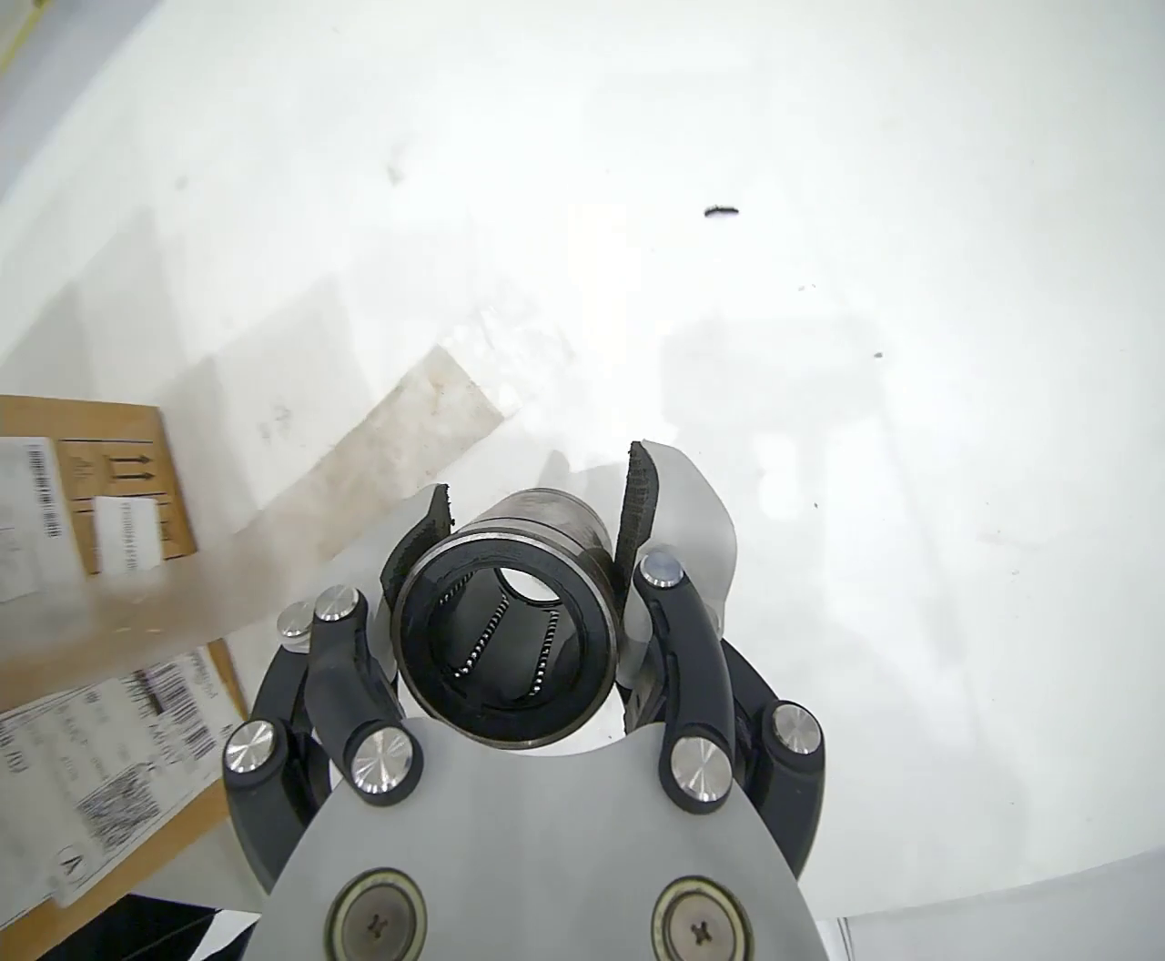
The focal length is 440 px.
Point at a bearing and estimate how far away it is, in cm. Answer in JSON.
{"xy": [505, 636], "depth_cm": 11.1}
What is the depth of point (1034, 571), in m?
0.134
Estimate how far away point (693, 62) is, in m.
0.155
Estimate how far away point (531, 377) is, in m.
0.183
